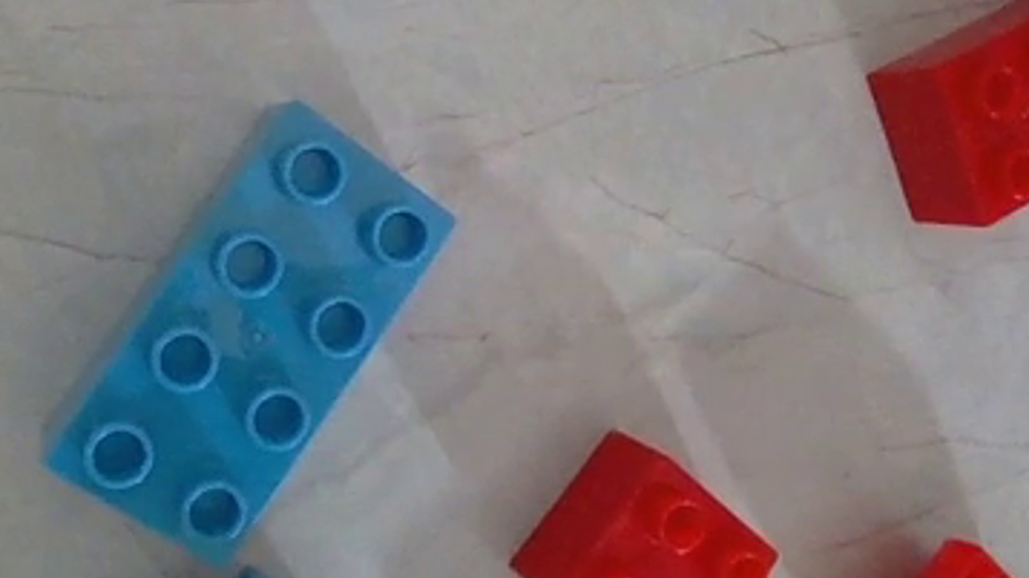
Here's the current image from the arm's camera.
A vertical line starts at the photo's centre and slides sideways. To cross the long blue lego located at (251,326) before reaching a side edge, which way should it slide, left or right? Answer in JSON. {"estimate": "left"}
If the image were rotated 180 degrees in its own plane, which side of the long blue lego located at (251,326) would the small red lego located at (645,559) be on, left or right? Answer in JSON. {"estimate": "left"}
